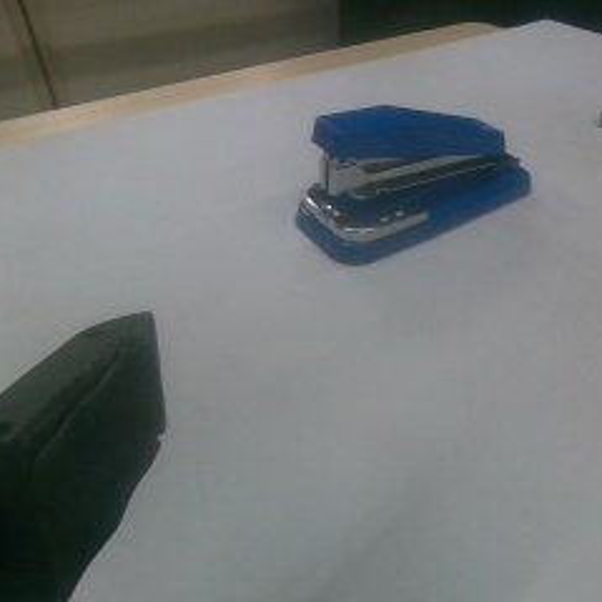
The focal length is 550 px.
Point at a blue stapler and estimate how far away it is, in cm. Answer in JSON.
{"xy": [417, 166], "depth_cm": 27.7}
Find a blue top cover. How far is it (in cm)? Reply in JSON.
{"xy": [374, 131], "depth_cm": 24.4}
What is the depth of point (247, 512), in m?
0.166
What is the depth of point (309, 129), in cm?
37.5
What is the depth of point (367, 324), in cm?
23.0
